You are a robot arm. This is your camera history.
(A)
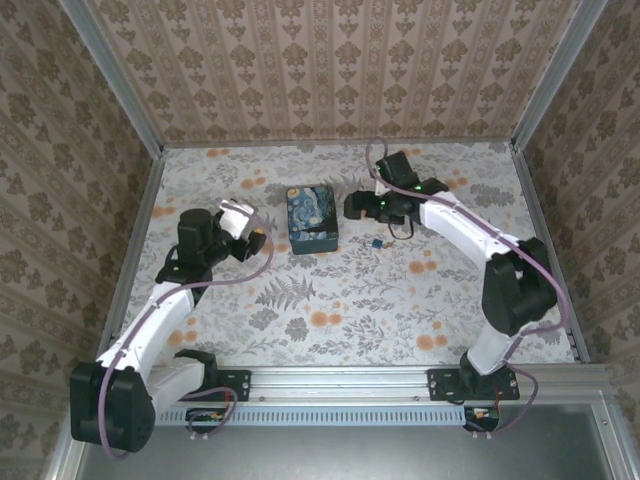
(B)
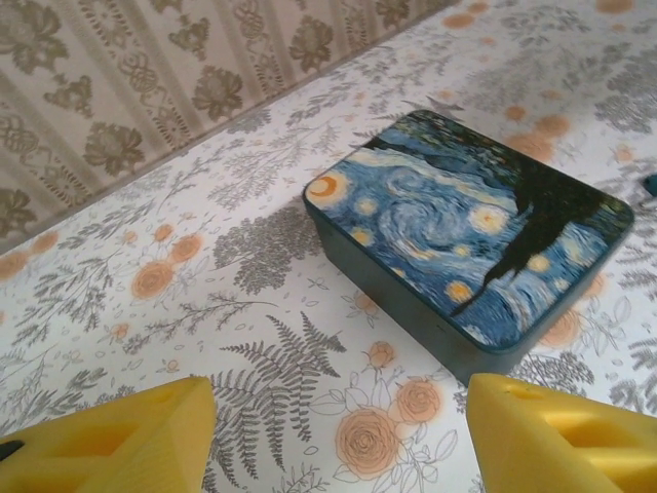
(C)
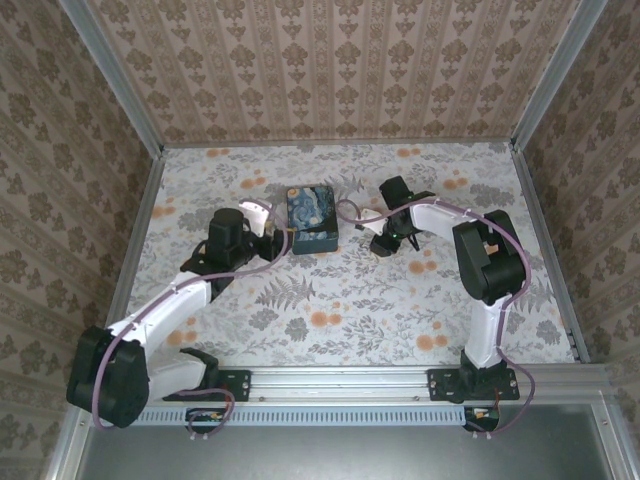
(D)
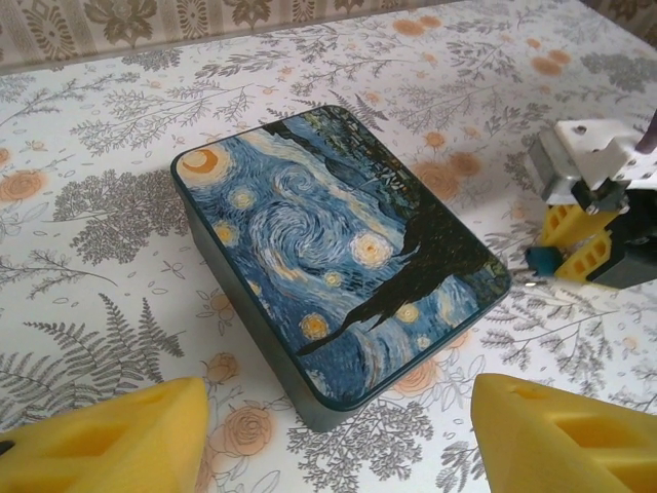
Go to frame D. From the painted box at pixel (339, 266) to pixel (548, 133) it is 17.1cm.
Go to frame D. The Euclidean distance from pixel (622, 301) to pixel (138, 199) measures 39.0cm.
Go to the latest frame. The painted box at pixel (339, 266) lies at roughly 21.1cm from the camera.
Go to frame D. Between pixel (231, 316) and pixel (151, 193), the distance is 12.5cm.
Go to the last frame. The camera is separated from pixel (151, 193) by 31.5cm.
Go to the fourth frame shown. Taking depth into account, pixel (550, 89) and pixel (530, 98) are 4.1cm apart.
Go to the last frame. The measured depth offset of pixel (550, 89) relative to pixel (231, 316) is 21.9cm.
